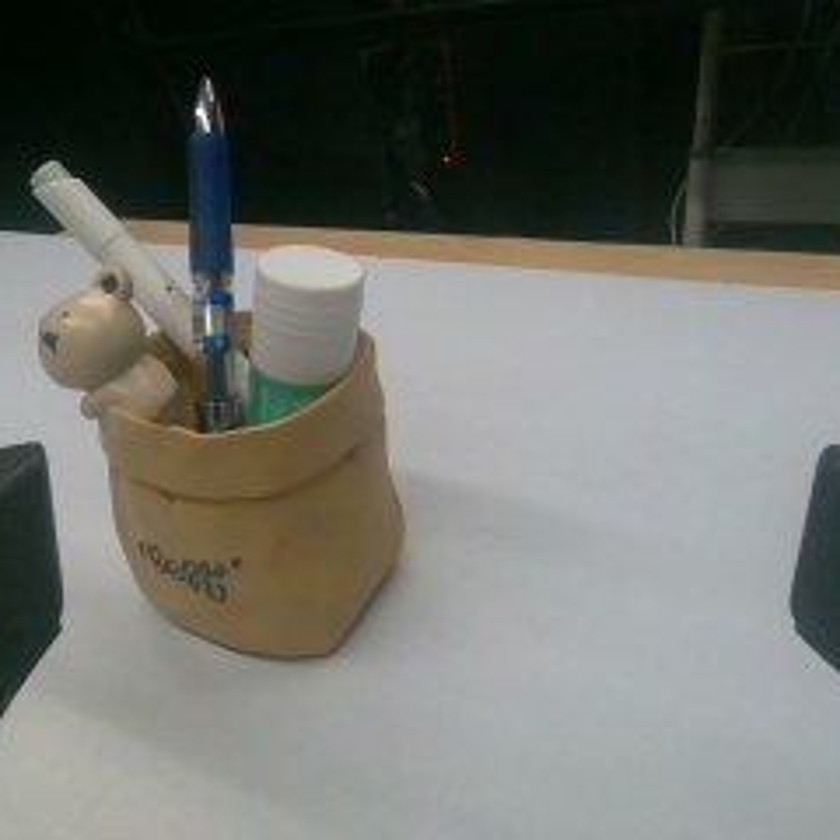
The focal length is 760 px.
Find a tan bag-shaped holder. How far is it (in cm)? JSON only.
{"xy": [253, 509], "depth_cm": 18.4}
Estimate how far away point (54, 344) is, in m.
0.18
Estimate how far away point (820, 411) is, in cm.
27.5
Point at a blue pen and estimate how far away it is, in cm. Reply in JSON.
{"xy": [208, 152], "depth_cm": 20.9}
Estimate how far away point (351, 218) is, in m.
1.69
